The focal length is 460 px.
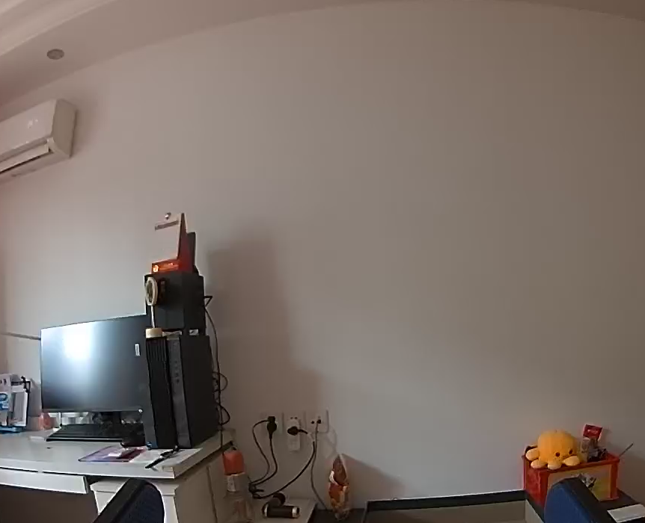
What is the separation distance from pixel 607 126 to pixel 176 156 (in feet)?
6.119

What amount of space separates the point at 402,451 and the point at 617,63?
79.73 inches

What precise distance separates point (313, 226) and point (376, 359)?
21.56 inches

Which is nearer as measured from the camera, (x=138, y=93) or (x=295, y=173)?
(x=295, y=173)

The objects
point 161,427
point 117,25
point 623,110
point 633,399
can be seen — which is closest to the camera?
point 161,427

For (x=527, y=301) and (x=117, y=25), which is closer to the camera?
(x=527, y=301)

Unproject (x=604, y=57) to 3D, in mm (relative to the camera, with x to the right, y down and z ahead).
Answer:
(1290, -1049, 1751)

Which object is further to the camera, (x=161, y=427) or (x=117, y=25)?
(x=117, y=25)

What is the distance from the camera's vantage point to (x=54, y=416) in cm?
173.4

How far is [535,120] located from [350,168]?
2.641ft

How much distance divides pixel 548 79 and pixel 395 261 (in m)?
1.100

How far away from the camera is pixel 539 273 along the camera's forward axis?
161.1 cm

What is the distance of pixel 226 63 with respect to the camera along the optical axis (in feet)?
6.466

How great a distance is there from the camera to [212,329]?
1731mm

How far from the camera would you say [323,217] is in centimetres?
175.9

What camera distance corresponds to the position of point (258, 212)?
1.800 m

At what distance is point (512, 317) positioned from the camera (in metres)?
1.592

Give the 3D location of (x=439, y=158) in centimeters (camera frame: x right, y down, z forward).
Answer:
(44.9, -41.8, 174.8)

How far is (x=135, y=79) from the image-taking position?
80.28 inches

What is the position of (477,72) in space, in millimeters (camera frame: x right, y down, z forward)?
(644, -845, 1804)

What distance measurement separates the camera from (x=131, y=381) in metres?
1.570

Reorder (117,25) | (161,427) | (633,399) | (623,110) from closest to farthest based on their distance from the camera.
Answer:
(161,427) < (633,399) < (623,110) < (117,25)

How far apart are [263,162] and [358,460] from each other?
1218 mm
